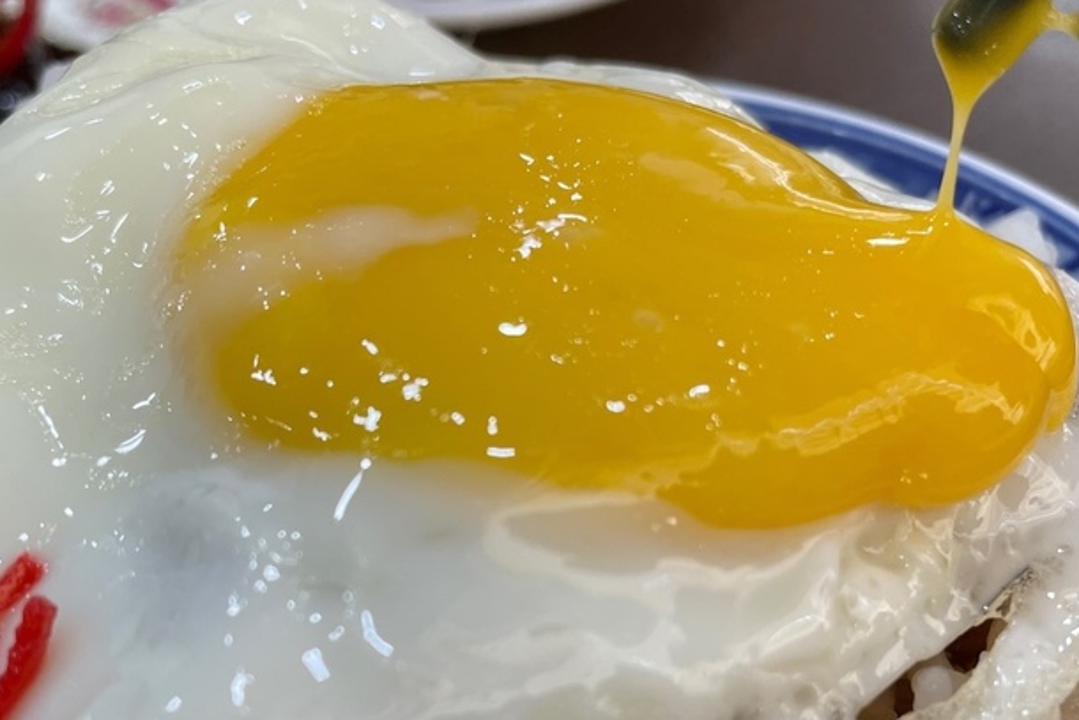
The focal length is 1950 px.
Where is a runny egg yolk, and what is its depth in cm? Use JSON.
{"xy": [612, 305], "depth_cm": 11.9}
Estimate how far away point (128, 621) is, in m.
0.116
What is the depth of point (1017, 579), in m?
0.123
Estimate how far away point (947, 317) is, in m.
0.122
